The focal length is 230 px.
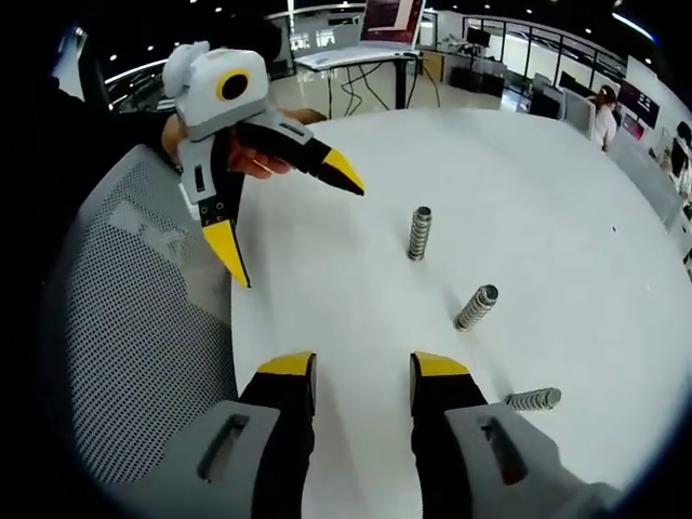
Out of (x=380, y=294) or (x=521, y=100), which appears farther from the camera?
(x=521, y=100)

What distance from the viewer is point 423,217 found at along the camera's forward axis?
17.5cm

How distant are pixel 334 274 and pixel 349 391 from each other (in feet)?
0.354

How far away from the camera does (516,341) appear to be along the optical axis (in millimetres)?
153

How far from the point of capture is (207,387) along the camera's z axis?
0.153 meters

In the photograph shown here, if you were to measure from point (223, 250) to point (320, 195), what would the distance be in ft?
0.576

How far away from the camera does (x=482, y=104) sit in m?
2.652

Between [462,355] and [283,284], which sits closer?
[462,355]

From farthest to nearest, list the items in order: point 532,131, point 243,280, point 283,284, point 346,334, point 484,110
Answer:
point 484,110 → point 532,131 → point 283,284 → point 346,334 → point 243,280

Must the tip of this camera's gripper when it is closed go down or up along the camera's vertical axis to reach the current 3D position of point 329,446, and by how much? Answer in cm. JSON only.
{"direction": "down", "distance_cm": 7.6}

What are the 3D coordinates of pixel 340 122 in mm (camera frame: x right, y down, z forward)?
(-31, -297, 445)

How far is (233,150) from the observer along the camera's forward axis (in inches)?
7.81

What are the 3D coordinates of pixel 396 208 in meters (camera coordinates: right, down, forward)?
(0.049, -0.057, 0.261)

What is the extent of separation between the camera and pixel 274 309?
19.8 cm

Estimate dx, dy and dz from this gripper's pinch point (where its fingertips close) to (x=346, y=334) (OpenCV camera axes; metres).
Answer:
(-0.010, 0.001, 0.053)

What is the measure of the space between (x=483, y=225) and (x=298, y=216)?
0.721 ft

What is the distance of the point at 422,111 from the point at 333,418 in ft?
1.986

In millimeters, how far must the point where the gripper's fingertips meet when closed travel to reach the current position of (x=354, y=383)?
44

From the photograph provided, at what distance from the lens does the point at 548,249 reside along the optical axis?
8.03 inches

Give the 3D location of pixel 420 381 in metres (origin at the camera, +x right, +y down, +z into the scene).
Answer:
(0.026, 0.050, 0.080)

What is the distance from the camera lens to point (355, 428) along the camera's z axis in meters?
0.132

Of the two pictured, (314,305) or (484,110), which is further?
(484,110)

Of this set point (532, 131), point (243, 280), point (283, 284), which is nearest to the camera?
point (243, 280)

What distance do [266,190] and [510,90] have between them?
5.183 meters

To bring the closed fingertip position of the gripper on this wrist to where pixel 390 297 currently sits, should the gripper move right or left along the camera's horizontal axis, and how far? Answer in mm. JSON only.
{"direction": "right", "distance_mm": 28}

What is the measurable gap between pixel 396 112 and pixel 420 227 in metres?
0.428

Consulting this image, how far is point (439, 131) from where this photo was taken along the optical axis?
0.390 metres
